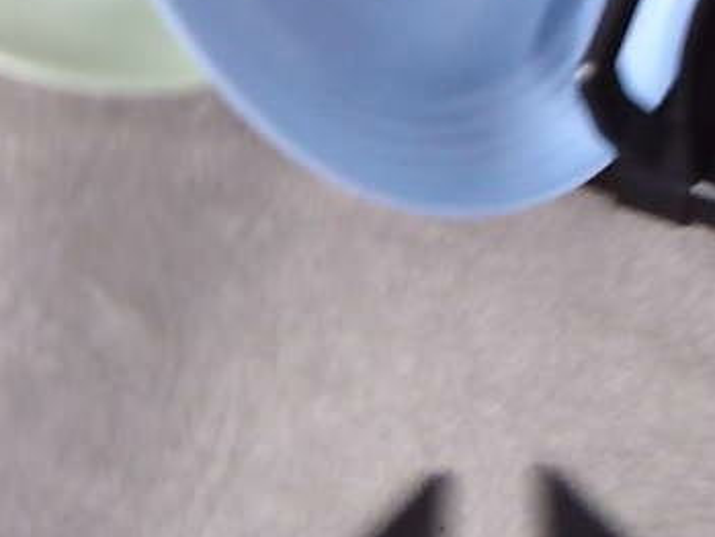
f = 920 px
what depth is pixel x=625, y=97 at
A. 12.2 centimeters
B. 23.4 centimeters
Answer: B
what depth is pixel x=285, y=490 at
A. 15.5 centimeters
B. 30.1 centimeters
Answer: B
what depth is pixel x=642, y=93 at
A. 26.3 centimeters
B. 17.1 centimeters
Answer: A
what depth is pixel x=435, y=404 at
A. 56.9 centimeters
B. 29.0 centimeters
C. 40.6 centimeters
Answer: B
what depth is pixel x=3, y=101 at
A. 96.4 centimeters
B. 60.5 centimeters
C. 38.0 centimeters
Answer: C
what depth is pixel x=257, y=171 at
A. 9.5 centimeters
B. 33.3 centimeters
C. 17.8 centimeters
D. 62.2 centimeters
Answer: B
